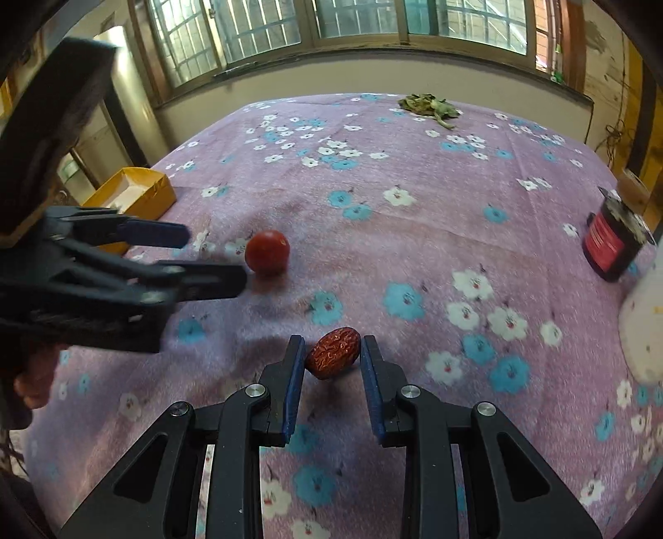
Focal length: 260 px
Operator: Relative to the camera, where is the wrinkled red date? Axes are x right, y down, z forward; units are cm.
Robot: (0.3, 3.5, 11.5)
